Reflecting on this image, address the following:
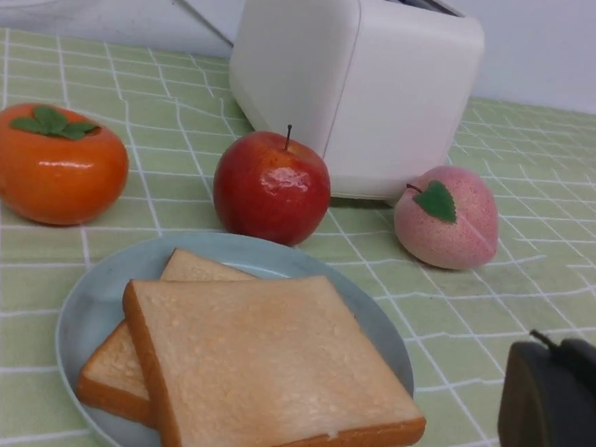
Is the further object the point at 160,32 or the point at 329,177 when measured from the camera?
the point at 160,32

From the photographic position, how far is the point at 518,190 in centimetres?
66.8

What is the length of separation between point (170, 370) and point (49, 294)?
0.11m

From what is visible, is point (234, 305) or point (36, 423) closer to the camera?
point (36, 423)

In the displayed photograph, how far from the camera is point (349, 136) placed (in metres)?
0.46

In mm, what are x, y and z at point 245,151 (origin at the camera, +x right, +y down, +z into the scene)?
(-34, -47, 407)

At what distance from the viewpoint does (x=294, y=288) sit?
13.72 inches

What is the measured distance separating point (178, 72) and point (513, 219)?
1.265ft

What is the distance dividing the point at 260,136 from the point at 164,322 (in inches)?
6.42

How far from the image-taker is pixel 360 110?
45.3 cm

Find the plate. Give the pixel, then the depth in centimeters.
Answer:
(89,304), 33.3 centimeters

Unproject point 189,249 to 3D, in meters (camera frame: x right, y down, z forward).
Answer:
(-0.068, 0.016, 0.388)

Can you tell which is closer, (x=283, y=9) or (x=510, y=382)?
(x=510, y=382)

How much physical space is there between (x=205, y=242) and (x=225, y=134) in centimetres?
21.1

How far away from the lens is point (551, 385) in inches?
3.83

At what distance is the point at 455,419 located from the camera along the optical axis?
34.7 centimetres

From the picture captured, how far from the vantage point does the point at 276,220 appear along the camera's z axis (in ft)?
1.31

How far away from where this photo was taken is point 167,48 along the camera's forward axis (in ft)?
2.50
